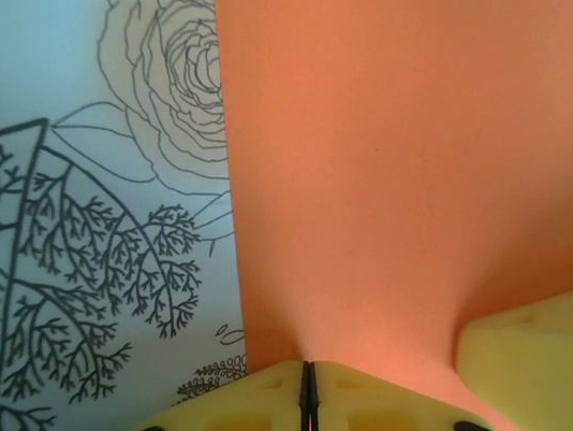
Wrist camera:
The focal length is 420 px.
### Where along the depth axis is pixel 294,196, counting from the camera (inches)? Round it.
Roughly 3 inches from the viewpoint.

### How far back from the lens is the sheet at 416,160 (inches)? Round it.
Maybe 4 inches.

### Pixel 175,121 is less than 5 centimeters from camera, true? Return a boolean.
false

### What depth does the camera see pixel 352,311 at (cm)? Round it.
10 centimeters.

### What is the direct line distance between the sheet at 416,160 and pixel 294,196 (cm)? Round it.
It comes to 3 centimeters.

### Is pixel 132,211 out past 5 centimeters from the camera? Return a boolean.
true

